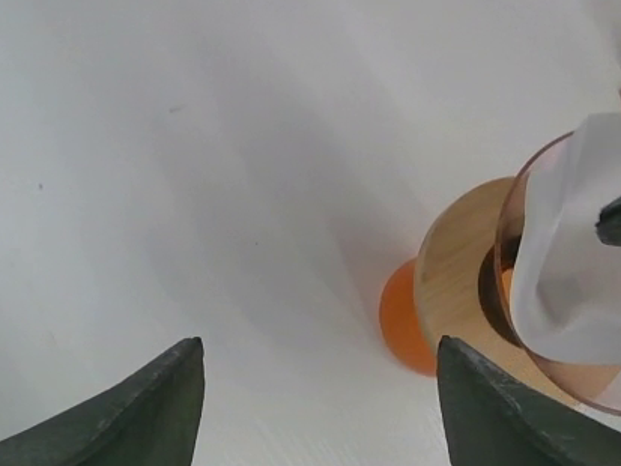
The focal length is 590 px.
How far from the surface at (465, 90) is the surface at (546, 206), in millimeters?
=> 270 millimeters
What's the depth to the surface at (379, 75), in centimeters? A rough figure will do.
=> 46 centimeters
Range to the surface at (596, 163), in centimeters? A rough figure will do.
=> 23 centimeters
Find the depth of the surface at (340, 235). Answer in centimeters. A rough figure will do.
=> 43 centimeters
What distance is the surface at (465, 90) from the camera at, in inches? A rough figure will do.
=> 19 inches
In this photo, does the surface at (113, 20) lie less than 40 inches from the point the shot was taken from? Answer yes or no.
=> yes
